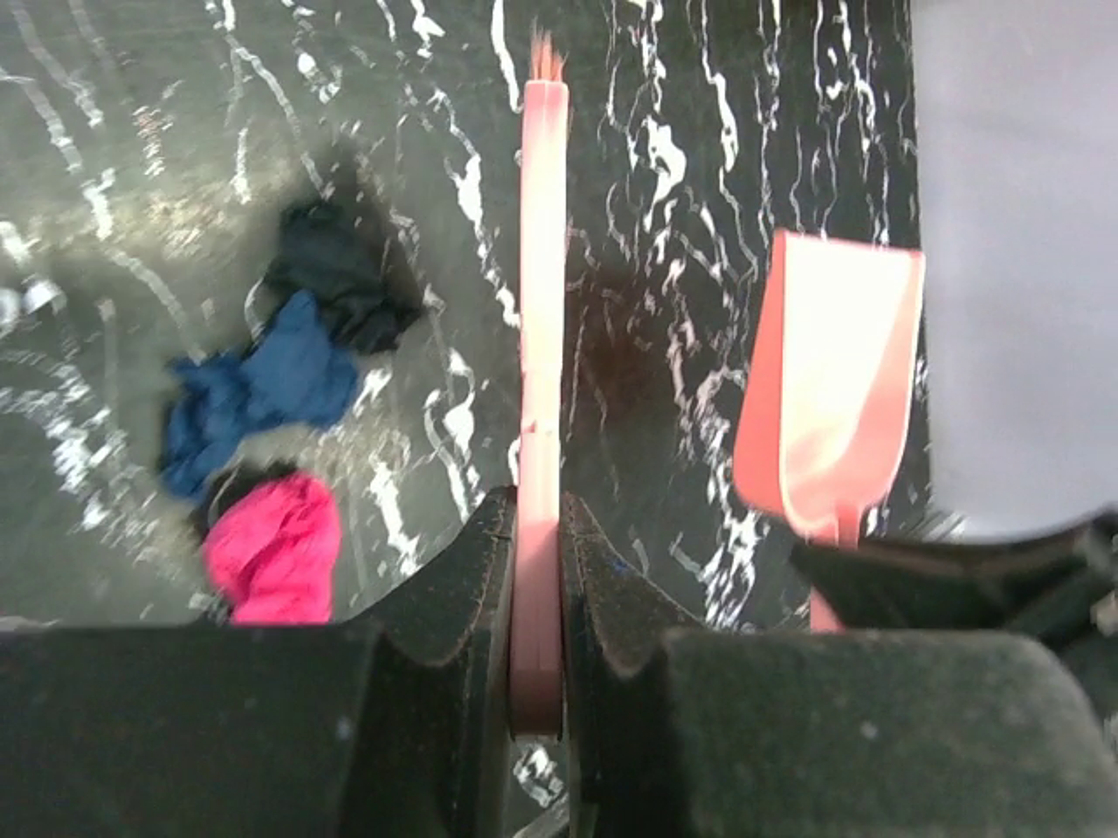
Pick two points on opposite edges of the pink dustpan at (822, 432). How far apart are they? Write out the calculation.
True size: about 13.1 cm
Endpoints: (802, 537), (858, 246)
Size in pixels = sqrt((858 - 802)^2 + (537 - 246)^2) = 296 px
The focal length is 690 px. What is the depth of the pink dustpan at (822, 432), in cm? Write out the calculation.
Distance from the camera = focal length * true size / size in pixels = 690 * 13.1 / 296 = 30.5 cm
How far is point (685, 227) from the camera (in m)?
0.40
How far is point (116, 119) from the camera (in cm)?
23.7
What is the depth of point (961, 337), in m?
0.56
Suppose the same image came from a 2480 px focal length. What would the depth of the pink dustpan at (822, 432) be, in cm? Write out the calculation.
Distance from the camera = focal length * true size / size in pixels = 2480 * 13.1 / 296 = 109.8 cm
